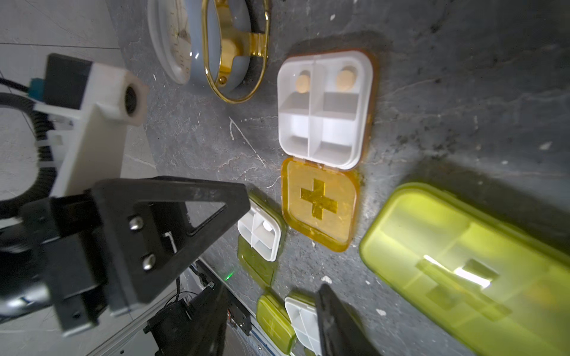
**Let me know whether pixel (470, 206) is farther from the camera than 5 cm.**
Yes

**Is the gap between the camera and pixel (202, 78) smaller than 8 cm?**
No

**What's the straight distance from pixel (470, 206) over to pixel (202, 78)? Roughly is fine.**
19 cm

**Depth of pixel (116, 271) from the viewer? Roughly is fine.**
10 cm

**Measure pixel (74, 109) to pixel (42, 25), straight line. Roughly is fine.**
46 cm

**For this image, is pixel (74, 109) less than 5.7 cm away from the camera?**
No

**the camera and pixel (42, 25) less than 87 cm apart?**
Yes

